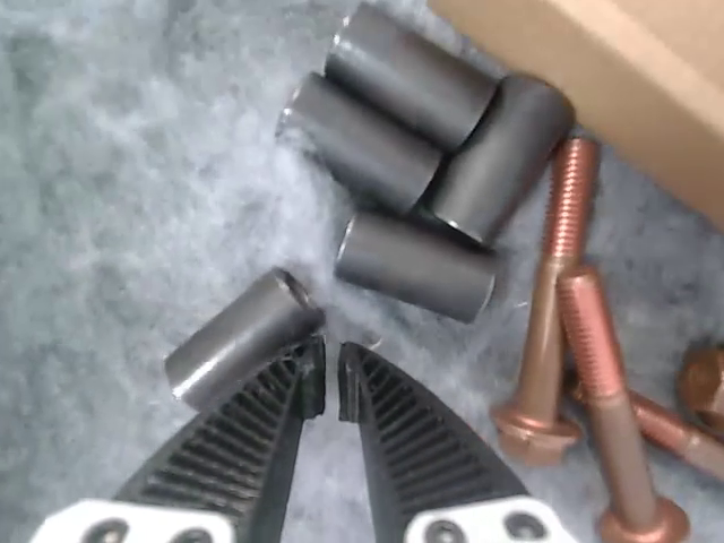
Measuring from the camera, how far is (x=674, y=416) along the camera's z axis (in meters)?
0.126

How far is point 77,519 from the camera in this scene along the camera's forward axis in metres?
0.072

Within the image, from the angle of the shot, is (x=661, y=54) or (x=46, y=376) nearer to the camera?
(x=661, y=54)

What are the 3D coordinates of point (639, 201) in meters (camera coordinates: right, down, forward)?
(0.067, -0.018, 0.129)

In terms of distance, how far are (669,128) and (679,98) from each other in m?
0.011

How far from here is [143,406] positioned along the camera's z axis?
0.136 metres

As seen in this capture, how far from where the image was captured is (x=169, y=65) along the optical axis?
129 millimetres

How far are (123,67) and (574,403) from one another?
0.142 metres

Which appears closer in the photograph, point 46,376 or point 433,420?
point 433,420

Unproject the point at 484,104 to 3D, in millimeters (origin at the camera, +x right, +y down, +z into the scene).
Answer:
(24, -37, 112)

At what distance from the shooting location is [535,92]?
11.3cm

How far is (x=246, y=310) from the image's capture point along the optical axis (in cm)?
12.5

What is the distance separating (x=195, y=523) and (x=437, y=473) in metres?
0.039

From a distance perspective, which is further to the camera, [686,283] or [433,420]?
[686,283]

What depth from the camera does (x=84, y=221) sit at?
0.435 feet

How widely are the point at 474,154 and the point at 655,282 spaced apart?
0.059m

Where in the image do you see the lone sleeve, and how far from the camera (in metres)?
[243, 341], 0.124 metres

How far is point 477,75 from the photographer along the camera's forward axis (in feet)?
0.375
